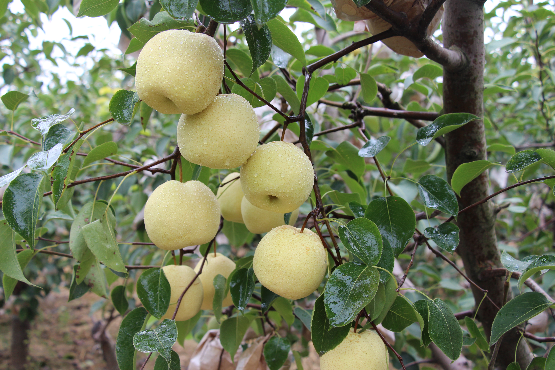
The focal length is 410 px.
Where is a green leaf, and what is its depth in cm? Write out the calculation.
Position in the image: (158, 26)
Opposite edges: (129, 30), (192, 21)
Size in the image = √((192 − 129)² + (30 − 21)²) = 64 px
Actual size ≈ 6.7 cm
Distance from the camera = focal length × actual size ÷ size in the image = 410 × 6.7 ÷ 64 = 42.9 cm
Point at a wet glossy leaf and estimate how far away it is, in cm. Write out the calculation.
Position in the image: (443, 126)
Opposite edges: (416, 138), (473, 114)
Size in the image = √((473 − 416)² + (138 − 114)²) = 62 px
Actual size ≈ 7.6 cm
Distance from the camera = focal length × actual size ÷ size in the image = 410 × 7.6 ÷ 62 = 50.3 cm
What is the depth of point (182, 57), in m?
0.379
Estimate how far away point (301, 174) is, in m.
0.420
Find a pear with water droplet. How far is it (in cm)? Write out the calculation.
Position in the image: (179, 71)
Opposite edges: (138, 94), (220, 49)
Size in the image = √((220 − 138)² + (94 − 49)²) = 94 px
Actual size ≈ 8.8 cm
Distance from the camera = focal length × actual size ÷ size in the image = 410 × 8.8 ÷ 94 = 38.4 cm
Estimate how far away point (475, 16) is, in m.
0.593
